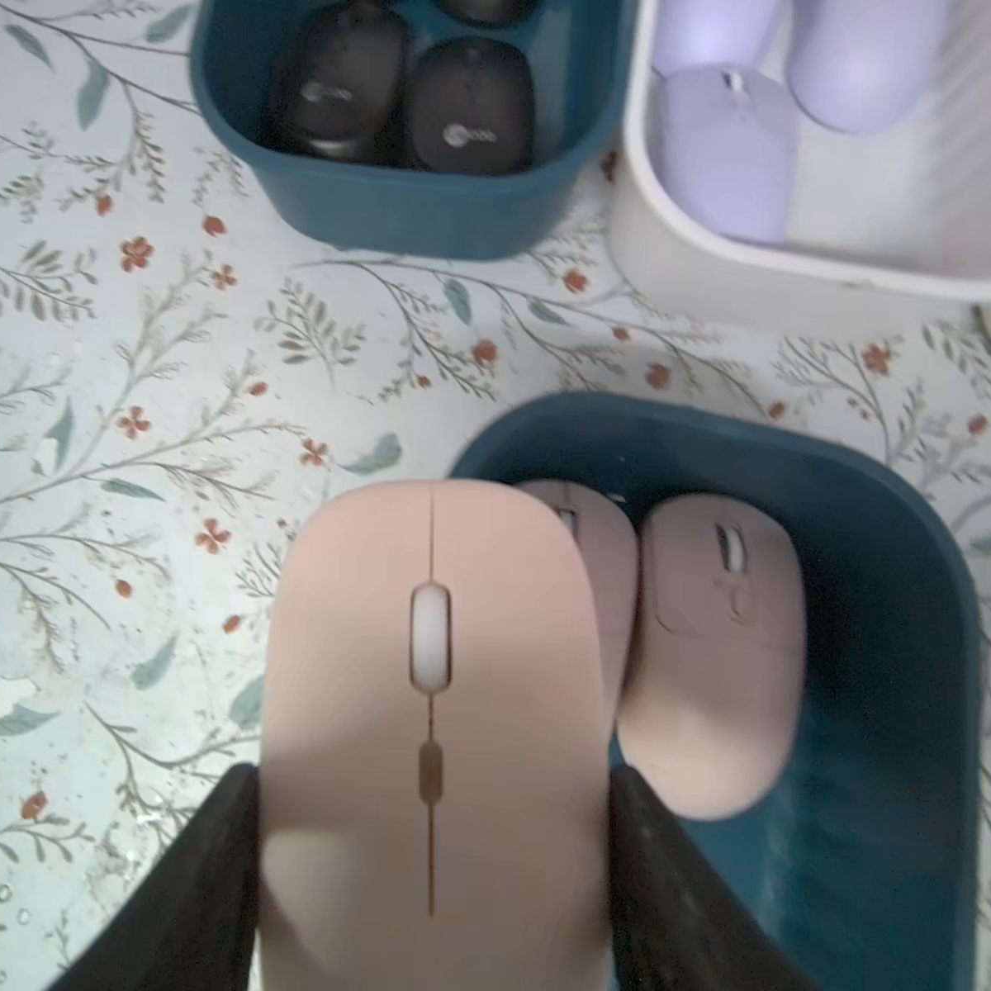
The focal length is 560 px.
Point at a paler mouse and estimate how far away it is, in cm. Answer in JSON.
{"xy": [437, 734], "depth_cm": 8.6}
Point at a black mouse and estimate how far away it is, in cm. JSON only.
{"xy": [470, 87], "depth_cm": 25.8}
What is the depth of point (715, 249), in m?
0.192
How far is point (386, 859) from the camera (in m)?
0.083
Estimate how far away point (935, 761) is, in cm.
16.9
